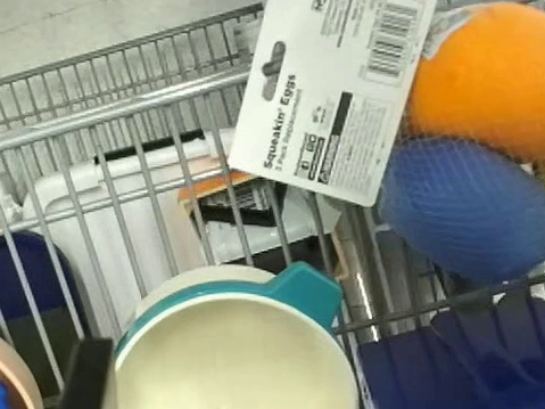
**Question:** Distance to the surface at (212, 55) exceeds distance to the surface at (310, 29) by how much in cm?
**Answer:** About 62.7cm.

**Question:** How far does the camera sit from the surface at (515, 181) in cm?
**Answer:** About 39.6cm.

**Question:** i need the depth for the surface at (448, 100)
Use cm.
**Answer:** About 38.8cm.

